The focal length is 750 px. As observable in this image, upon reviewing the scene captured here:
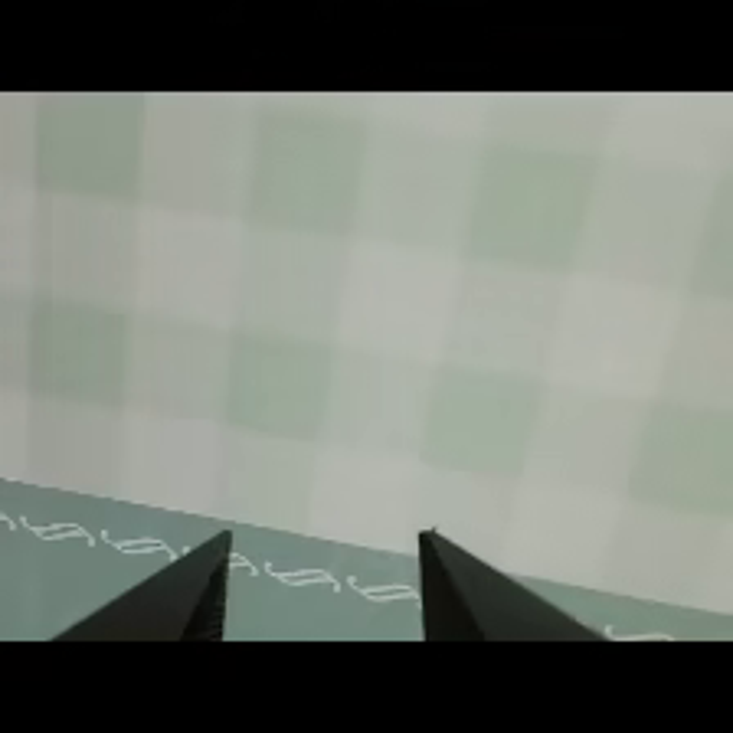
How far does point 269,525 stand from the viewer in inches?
12.43

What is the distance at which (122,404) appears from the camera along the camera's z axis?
30.5 centimetres

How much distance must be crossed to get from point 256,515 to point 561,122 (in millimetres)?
189

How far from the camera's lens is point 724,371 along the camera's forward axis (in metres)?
0.281

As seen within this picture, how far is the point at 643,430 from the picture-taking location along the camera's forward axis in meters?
0.291

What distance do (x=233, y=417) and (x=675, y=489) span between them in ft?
0.582

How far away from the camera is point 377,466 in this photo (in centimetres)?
30.4

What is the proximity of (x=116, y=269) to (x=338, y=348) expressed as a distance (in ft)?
0.298

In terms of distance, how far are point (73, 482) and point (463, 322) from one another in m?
0.175

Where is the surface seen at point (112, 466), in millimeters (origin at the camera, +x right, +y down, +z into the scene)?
(-86, 25, 314)

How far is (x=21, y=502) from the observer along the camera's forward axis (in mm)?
324

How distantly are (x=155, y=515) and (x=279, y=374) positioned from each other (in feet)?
0.275

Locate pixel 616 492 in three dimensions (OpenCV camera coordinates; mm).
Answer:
(119, 34, 299)

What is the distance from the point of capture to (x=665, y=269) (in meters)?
0.272

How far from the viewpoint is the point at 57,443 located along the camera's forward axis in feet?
1.027

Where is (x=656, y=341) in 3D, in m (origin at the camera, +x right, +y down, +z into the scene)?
(0.126, -0.024, 0.280)

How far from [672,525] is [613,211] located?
0.419 feet

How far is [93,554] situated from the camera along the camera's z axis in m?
0.330
